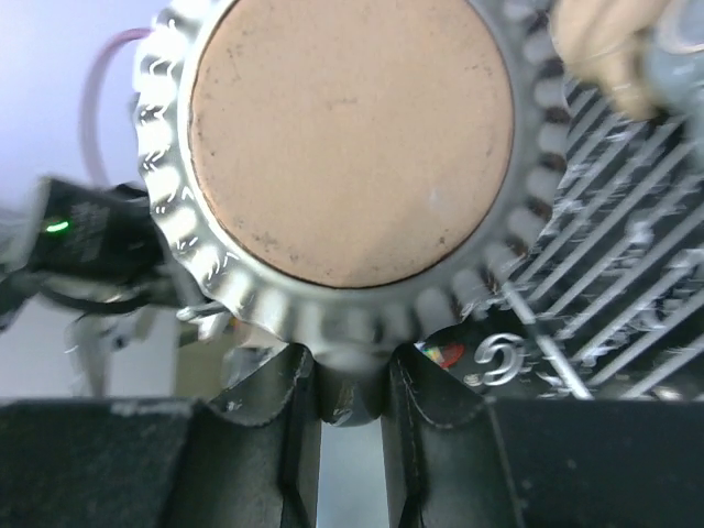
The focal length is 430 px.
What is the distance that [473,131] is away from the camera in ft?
0.26

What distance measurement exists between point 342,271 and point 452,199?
0.03 metres

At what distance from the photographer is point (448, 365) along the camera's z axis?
0.53 m

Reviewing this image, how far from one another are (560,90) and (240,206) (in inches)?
2.64

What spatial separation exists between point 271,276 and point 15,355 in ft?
7.92

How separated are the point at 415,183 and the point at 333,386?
54 mm

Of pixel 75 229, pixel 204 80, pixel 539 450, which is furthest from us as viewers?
pixel 75 229

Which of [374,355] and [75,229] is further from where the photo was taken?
[75,229]

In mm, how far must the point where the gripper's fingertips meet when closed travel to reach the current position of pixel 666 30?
309

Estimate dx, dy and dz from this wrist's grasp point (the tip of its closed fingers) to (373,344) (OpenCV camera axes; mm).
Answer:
(6, -3, -54)

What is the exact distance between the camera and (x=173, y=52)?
0.255ft

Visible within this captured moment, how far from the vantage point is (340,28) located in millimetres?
75

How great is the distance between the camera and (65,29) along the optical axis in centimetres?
49.3

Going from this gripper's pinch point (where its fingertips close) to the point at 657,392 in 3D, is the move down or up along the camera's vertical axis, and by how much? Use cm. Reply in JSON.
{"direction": "down", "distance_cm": 8.0}

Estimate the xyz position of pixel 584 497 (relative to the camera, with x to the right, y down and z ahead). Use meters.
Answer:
(0.016, 0.016, 0.030)

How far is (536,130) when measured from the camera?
0.08m

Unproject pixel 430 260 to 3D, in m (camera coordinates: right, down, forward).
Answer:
(0.015, -0.002, 0.086)

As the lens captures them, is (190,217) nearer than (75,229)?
Yes

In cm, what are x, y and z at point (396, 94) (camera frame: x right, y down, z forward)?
(0.7, -3.1, 7.7)

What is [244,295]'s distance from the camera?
89 mm

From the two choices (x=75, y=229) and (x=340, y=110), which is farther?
(x=75, y=229)

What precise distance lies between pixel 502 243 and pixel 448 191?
0.02 meters

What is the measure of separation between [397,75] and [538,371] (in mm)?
422

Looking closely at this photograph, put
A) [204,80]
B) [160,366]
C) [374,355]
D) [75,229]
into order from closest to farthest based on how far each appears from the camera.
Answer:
[204,80], [374,355], [75,229], [160,366]

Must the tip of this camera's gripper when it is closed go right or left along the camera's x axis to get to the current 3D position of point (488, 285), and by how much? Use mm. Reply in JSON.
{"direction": "right", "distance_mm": 30}

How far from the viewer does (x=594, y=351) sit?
393 mm

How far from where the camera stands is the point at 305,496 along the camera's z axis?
99mm
